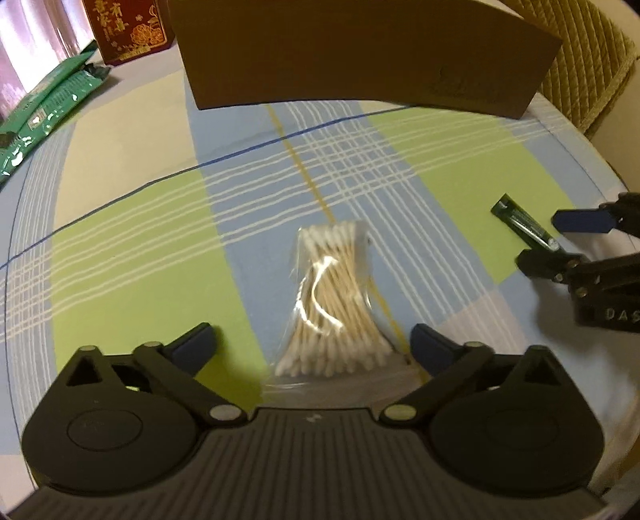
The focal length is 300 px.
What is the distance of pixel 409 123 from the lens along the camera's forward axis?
9.14 inches

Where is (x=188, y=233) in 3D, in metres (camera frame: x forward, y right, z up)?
(0.182, -0.081, 0.014)

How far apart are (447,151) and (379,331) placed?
164 millimetres

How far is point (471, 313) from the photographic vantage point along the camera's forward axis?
157 mm

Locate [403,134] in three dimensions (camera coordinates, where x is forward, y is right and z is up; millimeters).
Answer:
(225, 75, 99)

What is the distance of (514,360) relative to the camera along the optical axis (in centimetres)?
7.9

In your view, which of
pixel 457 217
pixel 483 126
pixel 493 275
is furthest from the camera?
pixel 483 126

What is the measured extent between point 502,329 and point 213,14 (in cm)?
28.5

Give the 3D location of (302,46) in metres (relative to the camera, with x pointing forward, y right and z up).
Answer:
(0.187, -0.008, 0.159)

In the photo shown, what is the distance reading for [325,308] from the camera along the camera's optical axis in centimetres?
14.5

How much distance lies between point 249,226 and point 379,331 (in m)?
0.101

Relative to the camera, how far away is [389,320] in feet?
0.511

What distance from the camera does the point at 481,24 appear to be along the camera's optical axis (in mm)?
156

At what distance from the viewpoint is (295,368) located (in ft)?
0.446

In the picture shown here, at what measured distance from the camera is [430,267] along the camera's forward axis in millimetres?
171

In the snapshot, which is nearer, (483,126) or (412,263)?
(412,263)

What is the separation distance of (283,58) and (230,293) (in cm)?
18.0

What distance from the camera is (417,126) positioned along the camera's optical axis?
230 mm

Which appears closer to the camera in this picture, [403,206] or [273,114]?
[403,206]

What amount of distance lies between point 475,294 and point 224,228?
0.533 feet

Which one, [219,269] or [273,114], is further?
[273,114]

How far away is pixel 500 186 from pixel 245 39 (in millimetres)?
230

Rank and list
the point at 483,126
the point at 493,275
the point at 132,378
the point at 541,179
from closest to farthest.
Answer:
the point at 132,378 < the point at 493,275 < the point at 541,179 < the point at 483,126
